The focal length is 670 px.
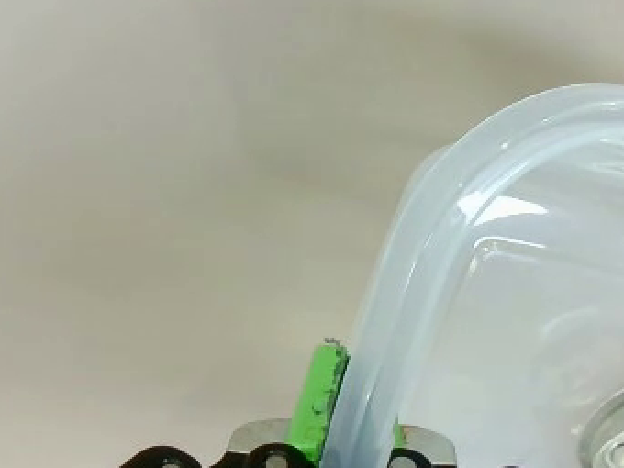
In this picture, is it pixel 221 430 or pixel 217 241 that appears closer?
pixel 217 241

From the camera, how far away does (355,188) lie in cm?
32.4

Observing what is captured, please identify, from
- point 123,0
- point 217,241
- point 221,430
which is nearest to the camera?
point 123,0

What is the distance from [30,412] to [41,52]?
20.7 cm

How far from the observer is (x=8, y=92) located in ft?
0.986

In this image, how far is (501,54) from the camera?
304 mm

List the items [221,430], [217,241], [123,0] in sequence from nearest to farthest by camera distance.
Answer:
[123,0]
[217,241]
[221,430]

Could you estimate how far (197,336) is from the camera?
13.66 inches

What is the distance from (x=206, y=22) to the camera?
295mm

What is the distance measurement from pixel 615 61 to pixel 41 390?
0.361 m

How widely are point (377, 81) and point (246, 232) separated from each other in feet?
0.319

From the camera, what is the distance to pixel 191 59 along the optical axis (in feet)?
0.985

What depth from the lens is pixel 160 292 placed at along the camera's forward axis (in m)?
0.338

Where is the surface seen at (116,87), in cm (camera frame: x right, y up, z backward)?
(-9.3, 7.0, -30.3)

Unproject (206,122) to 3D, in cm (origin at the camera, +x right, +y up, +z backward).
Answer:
(-5.0, 5.3, -31.0)

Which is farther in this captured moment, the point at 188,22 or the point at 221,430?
the point at 221,430

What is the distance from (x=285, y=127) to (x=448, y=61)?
8.4 cm

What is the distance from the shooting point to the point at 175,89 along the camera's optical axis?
304mm

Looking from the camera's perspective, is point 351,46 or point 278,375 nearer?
point 351,46

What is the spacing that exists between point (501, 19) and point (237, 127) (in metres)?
0.137

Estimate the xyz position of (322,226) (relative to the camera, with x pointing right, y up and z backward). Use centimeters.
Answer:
(0.5, 0.4, -32.9)

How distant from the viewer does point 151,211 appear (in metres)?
0.324

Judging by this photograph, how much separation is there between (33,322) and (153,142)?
0.123 m
